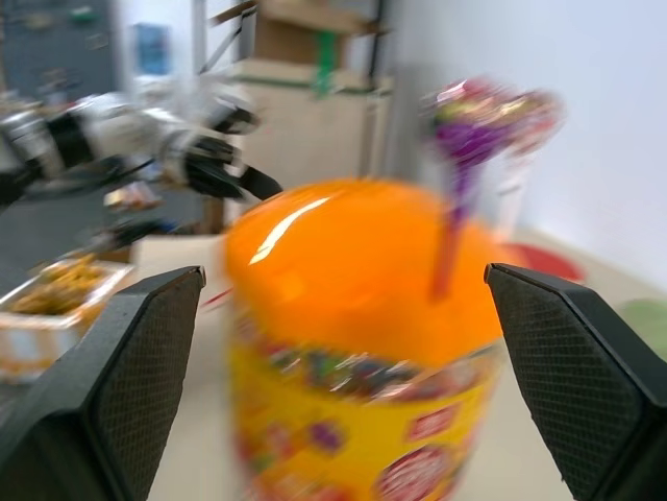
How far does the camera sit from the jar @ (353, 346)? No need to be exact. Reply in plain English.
Estimated at 16 centimetres.

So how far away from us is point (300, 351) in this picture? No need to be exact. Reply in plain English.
17 centimetres.

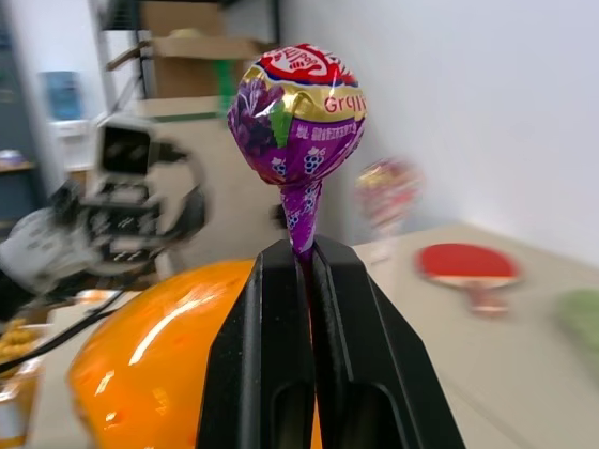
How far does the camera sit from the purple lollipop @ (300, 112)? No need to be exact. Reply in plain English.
Estimated at 8 centimetres.

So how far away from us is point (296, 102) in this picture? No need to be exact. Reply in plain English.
8 centimetres.

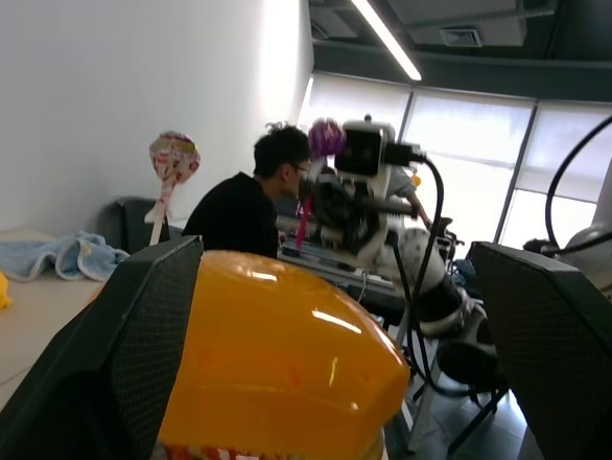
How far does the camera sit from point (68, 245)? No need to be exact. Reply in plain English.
Estimated at 77 centimetres.

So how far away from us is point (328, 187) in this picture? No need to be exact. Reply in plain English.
35 centimetres.

